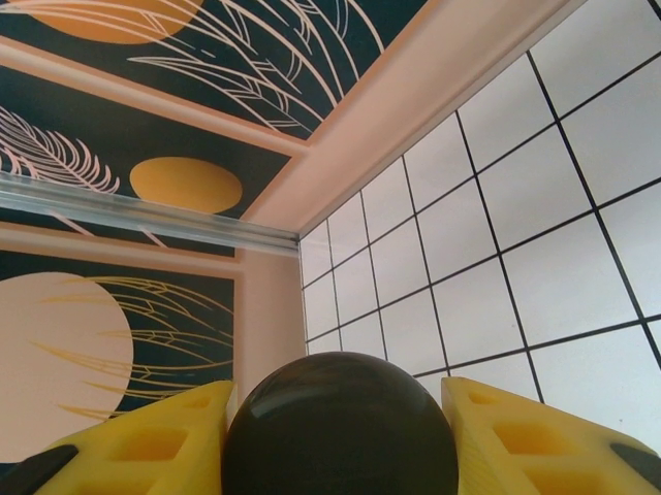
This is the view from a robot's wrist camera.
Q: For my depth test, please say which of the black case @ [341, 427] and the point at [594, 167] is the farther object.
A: the point at [594, 167]
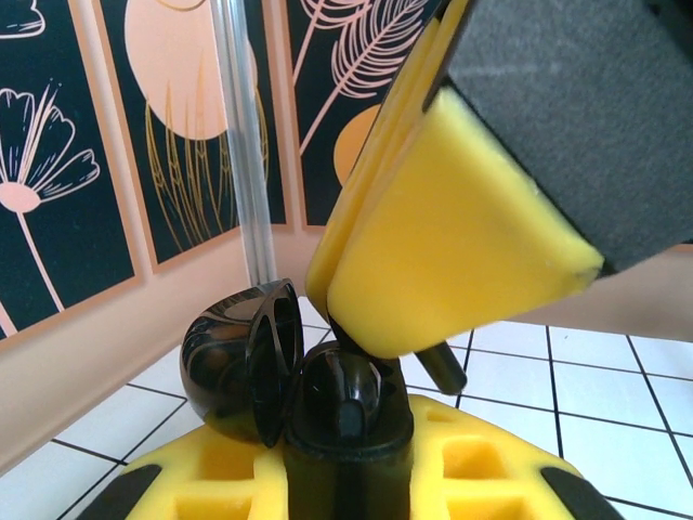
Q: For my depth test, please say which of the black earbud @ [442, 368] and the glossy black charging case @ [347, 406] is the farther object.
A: the black earbud
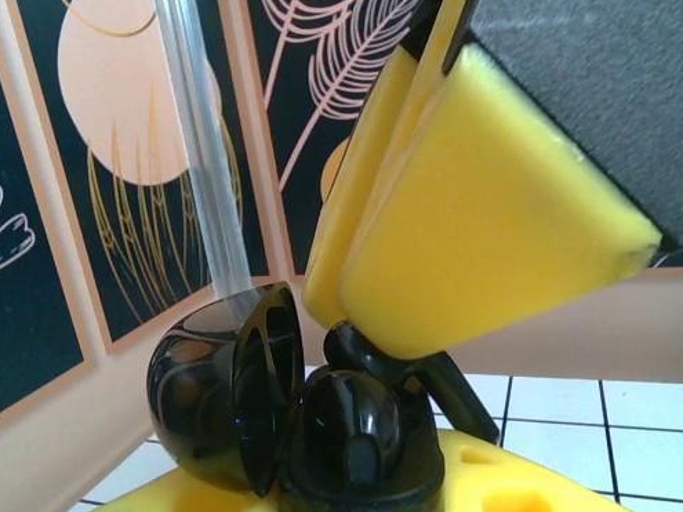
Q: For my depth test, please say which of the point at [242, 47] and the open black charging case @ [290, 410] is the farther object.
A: the point at [242, 47]
